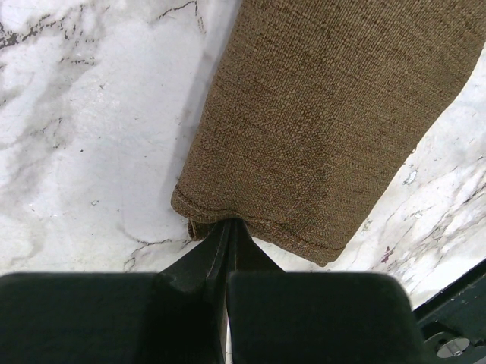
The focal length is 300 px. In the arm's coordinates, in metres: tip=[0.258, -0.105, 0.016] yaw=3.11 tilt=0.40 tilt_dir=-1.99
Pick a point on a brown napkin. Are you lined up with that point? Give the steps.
Brown napkin: pixel (329, 87)
Spot straight below the gripper: (230, 218)
Gap right in the picture: about 0.034 m
Gap up in the picture: about 0.069 m
Picture right, in the arm's axes = (cos(yaw), sin(yaw)) = (cos(3.11), sin(3.11)) = (-1.000, 0.032)
Picture up, in the arm's axes = (-sin(yaw), cos(yaw)) = (-0.032, -1.000)
Move = gap right * picture right + gap up * picture up = 0.034 * (-1.000, 0.032) + 0.069 * (-0.032, -1.000) = (-0.036, -0.068) m
Target = tip + move = (0.258, -0.105) + (-0.036, -0.068) = (0.222, -0.173) m
Distance to move = sqrt((-0.036)^2 + (-0.068)^2) = 0.077 m
Lined up (within 0.02 m)? 0.077 >= 0.02, so no
